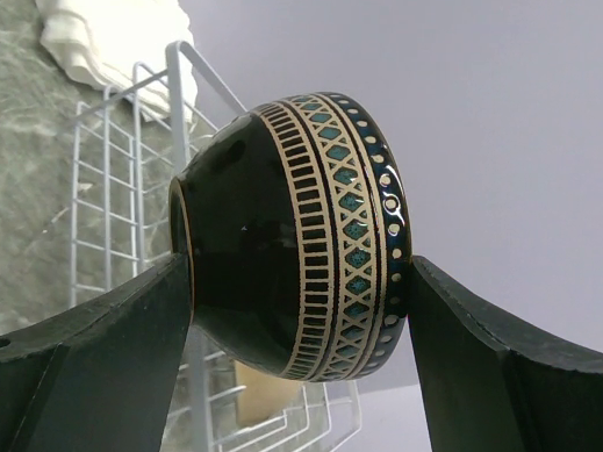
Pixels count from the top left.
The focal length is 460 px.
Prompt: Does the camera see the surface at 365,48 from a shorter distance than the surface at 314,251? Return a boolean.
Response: False

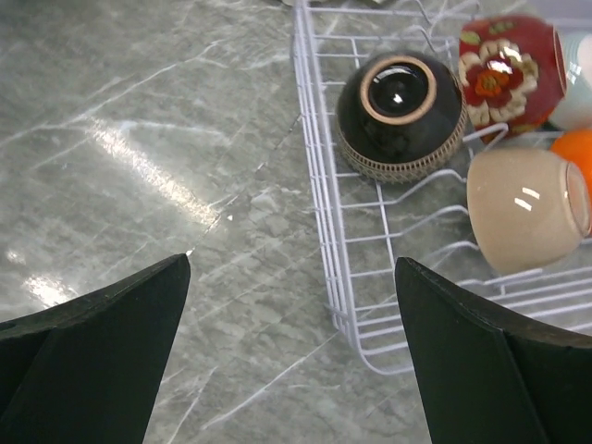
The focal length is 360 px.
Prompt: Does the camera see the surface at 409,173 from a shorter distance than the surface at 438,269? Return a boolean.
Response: True

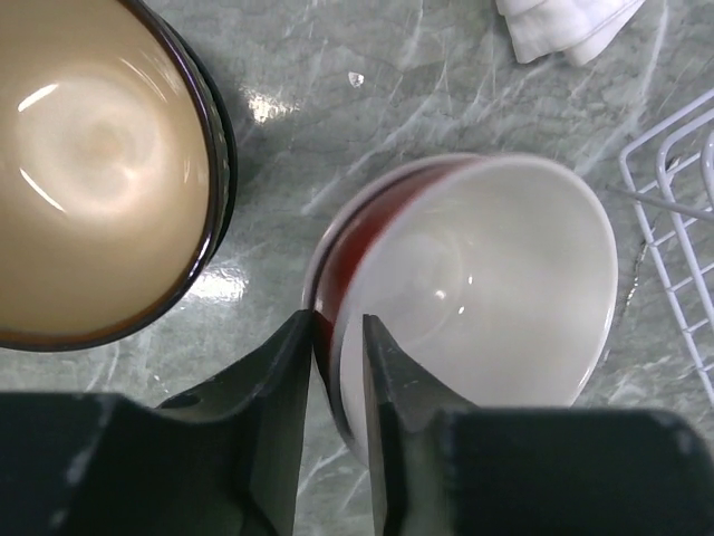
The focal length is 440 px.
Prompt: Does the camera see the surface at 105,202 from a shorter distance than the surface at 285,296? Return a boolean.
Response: True

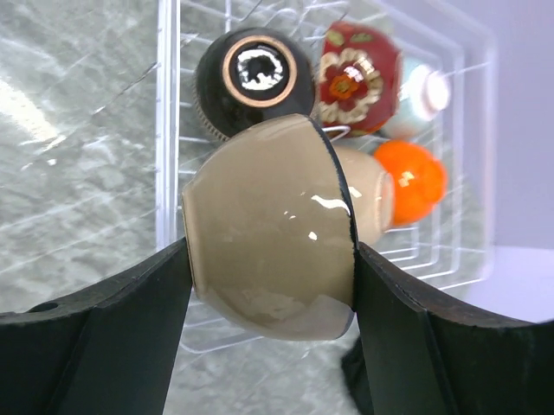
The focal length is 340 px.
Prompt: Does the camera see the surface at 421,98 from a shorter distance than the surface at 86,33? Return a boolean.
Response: False

